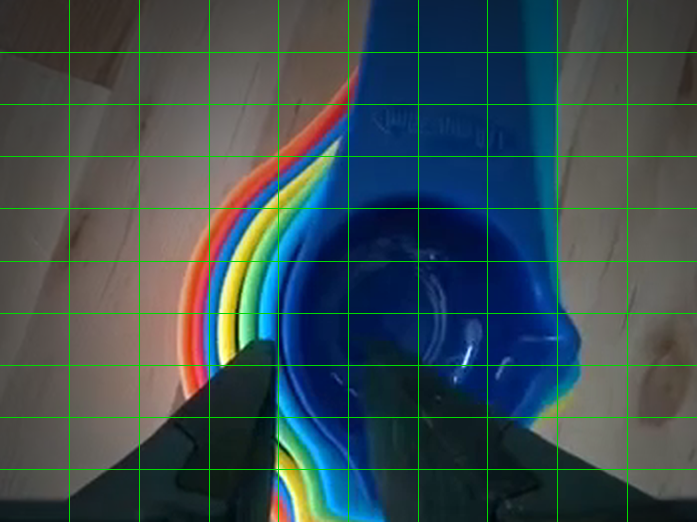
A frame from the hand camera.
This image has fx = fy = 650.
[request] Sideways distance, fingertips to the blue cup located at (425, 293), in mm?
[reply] Right by 23 millimetres.
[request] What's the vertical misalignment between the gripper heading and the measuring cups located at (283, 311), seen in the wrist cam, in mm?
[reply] Up by 6 millimetres.
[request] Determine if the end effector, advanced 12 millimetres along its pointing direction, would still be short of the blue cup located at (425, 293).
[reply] Yep.
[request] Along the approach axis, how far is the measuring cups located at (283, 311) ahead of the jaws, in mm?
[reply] Approximately 11 millimetres.
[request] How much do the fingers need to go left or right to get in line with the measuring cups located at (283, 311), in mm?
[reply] Left by 7 millimetres.
